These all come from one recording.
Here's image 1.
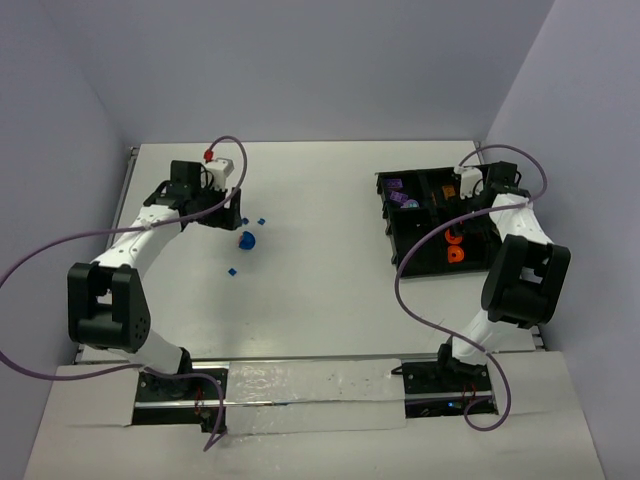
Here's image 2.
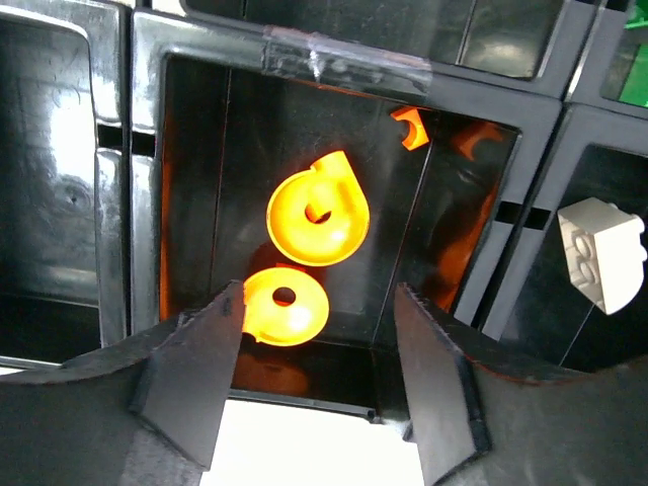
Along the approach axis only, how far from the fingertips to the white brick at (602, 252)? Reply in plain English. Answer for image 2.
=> Close to 0.031 m.
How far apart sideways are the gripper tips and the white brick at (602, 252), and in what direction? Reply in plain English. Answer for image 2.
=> 0.129 m to the right, roughly.
